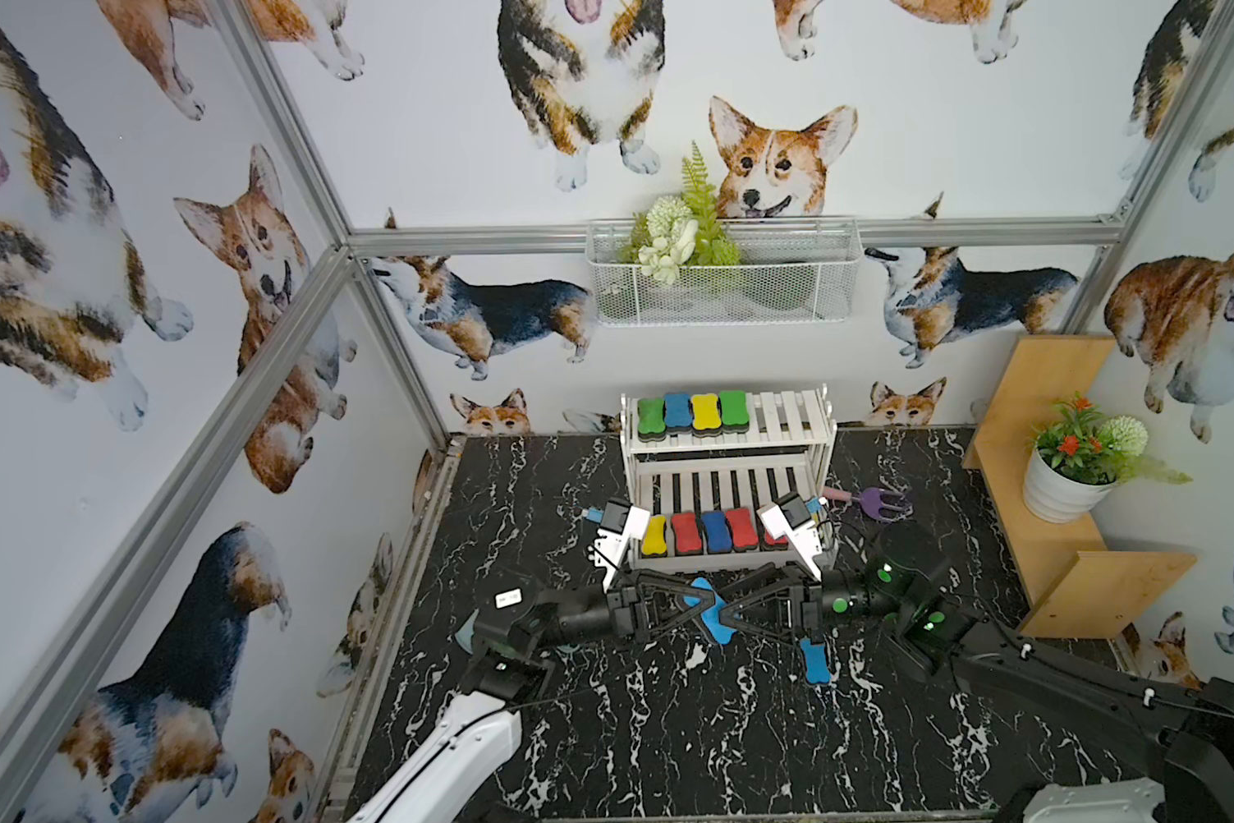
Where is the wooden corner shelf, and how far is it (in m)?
(1073, 586), 0.831 m
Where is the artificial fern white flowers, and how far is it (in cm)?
(674, 234), 80.4 cm
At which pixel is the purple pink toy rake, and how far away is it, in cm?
(876, 500), 113.1 cm
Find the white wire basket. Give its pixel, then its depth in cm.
(782, 259), 95.5 cm
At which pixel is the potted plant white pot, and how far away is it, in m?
(1080, 454), 0.902 m
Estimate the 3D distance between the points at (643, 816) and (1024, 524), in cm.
73.8
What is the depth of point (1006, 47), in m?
0.789
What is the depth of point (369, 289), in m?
0.986
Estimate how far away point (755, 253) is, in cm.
94.4
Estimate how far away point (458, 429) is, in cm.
127.2
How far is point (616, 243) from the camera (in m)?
0.935
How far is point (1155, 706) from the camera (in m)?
0.466
